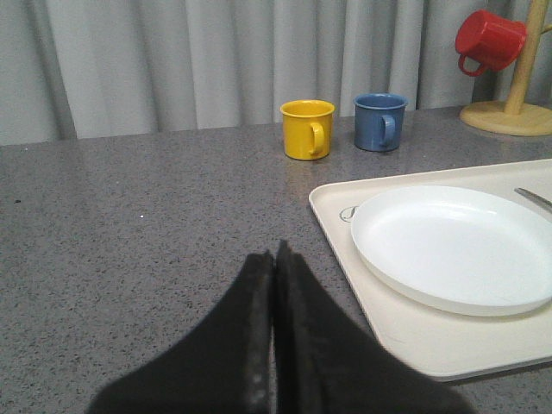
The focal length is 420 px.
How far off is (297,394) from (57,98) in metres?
0.747

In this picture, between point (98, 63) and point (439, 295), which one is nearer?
point (439, 295)

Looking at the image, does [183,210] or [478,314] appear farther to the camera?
[183,210]

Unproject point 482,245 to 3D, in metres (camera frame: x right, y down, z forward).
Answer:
(0.194, 0.054, 0.401)

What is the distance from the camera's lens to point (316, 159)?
1.990 ft

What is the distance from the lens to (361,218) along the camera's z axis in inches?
16.87

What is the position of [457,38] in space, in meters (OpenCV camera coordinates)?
(0.288, -0.239, 0.681)

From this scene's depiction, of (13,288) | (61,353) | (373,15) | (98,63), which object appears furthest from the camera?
(373,15)

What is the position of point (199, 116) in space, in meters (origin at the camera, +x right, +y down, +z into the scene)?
(-0.135, -0.124, 0.742)

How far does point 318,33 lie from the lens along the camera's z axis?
723mm

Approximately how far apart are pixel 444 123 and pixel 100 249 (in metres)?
0.579

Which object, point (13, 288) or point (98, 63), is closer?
point (13, 288)

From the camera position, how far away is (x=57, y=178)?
57.9 centimetres

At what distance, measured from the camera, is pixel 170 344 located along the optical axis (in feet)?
1.016

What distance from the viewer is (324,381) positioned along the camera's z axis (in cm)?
6.2

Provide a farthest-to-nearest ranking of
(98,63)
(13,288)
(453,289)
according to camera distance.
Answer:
(98,63) → (13,288) → (453,289)

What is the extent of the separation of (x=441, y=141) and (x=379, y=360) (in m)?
0.639

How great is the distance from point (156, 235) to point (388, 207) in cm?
24.8

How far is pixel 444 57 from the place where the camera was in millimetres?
772

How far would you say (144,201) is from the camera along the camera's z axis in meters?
0.512

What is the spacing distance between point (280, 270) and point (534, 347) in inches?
10.59

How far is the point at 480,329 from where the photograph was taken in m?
0.312

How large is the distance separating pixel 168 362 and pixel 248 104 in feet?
2.344
